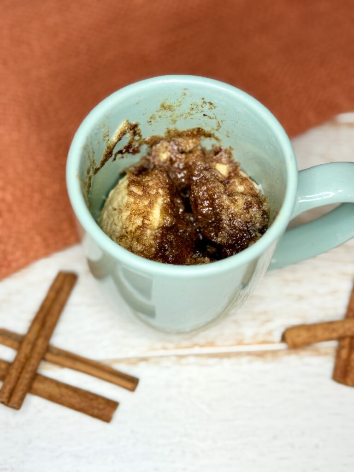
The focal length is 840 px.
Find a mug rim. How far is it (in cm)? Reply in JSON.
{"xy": [158, 266], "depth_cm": 30.8}
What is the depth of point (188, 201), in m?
0.38
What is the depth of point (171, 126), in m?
0.37
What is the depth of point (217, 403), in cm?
37.9
